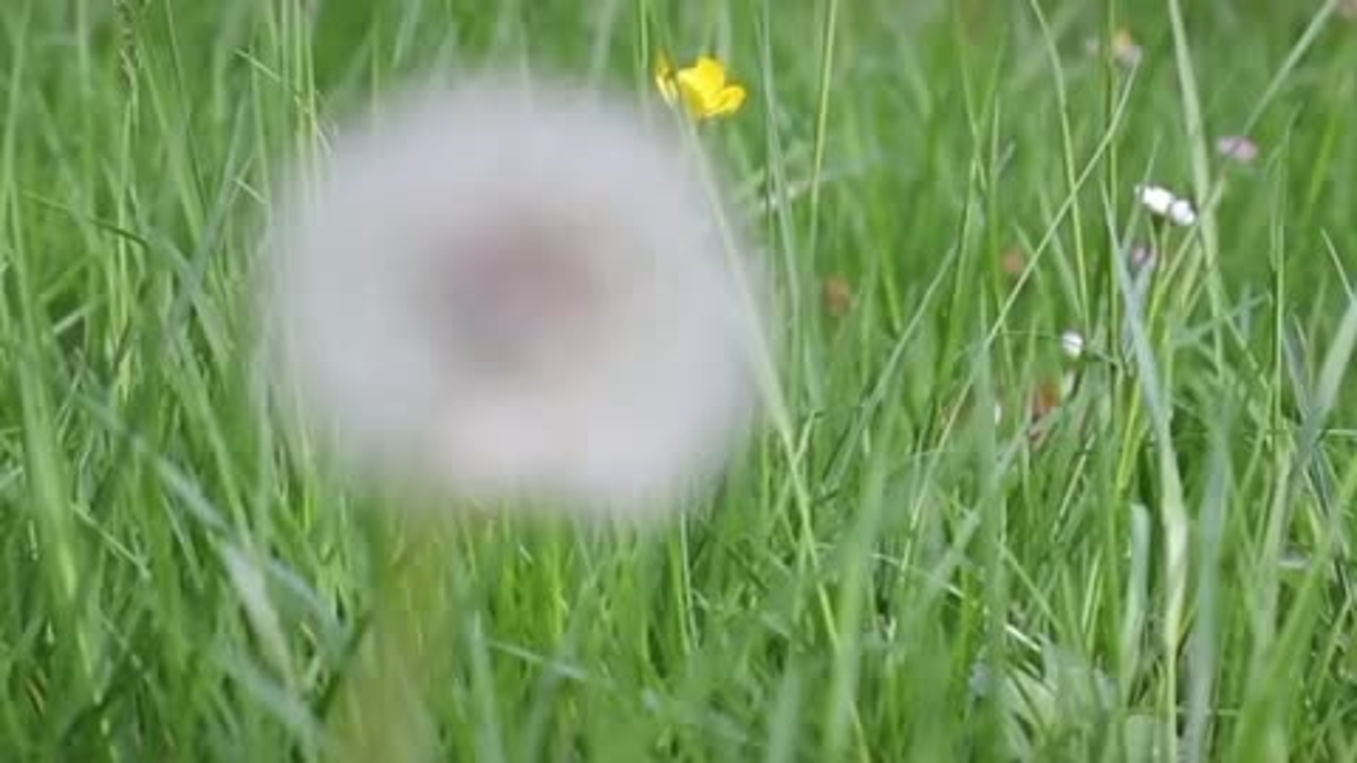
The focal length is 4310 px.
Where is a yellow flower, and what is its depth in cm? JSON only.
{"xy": [699, 89], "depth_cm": 105.8}
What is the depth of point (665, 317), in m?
0.57
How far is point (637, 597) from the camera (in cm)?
84.8
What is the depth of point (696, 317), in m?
0.57
